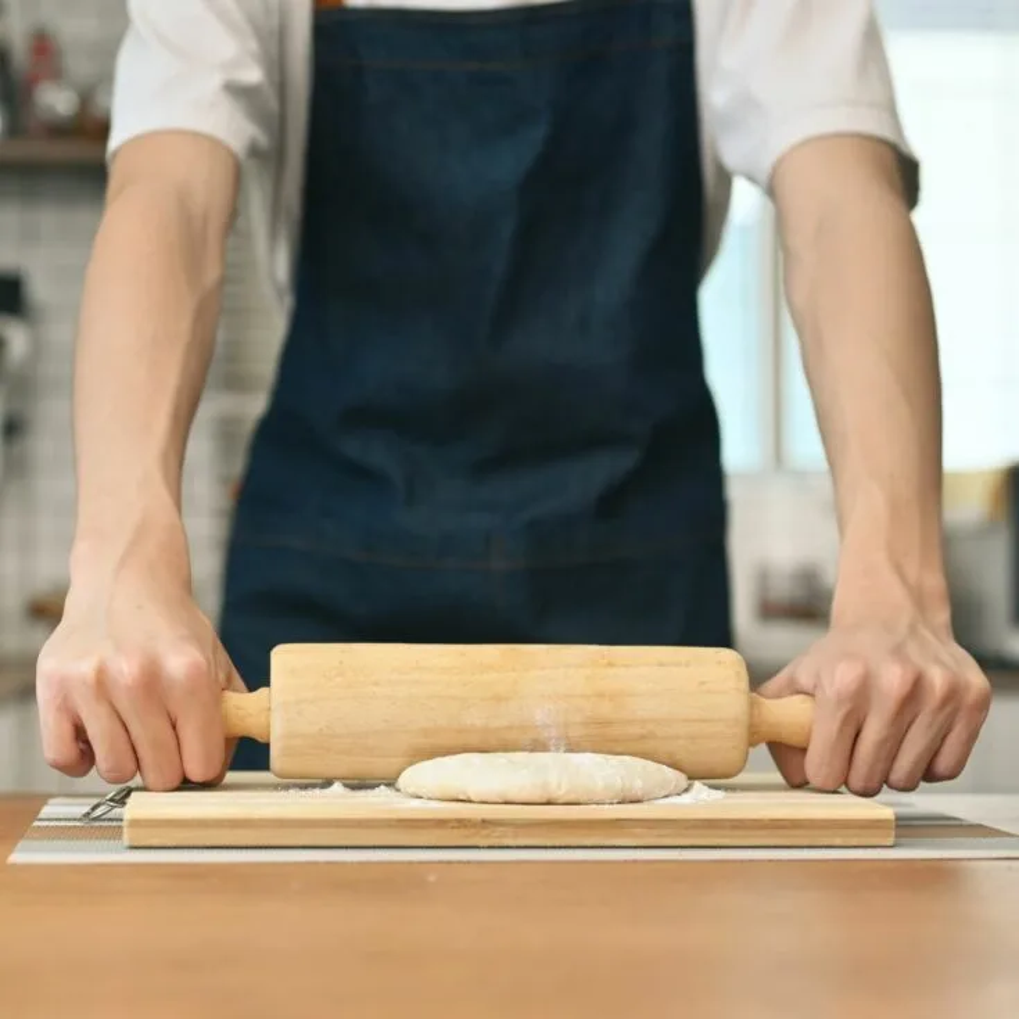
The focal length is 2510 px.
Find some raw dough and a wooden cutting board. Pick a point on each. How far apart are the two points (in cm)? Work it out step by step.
Raw dough: pixel (541, 779), depth ≈ 126.3 cm
Wooden cutting board: pixel (490, 824), depth ≈ 122.6 cm
Gap in the image plane ≈ 3.1 cm
Depth gap = 126.3 − 122.6 = 3.7 cm
Total distance = √(gap in the image plane² + depth gap²) = √(3.1² + 3.7²) = 4.8 cm
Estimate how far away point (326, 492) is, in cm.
174.1
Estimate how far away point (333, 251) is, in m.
1.76
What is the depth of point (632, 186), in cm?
177.2
